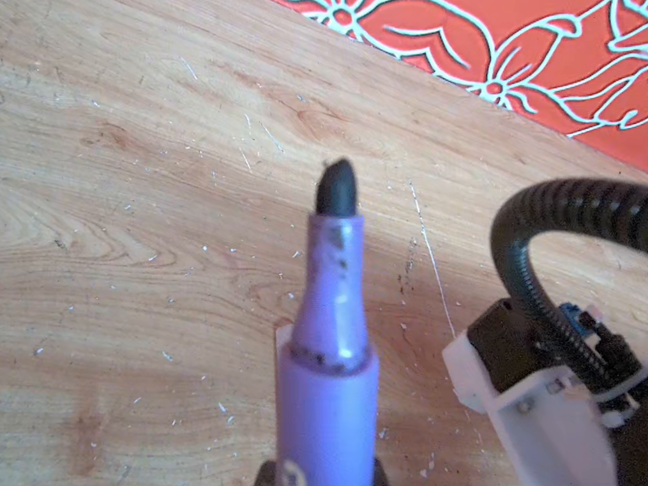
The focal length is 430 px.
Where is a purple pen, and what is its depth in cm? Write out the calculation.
Pixel: (327, 369)
Edges: (276, 367), (378, 370)
Span in the image = sqrt((378 - 276)^2 + (370 - 367)^2) = 102 px
Real span ≈ 1.5 cm
Depth = focal length * real span / span in the image = 430 * 1.5 / 102 = 6.3 cm
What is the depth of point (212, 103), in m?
0.353
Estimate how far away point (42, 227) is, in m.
0.246
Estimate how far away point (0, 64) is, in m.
0.288
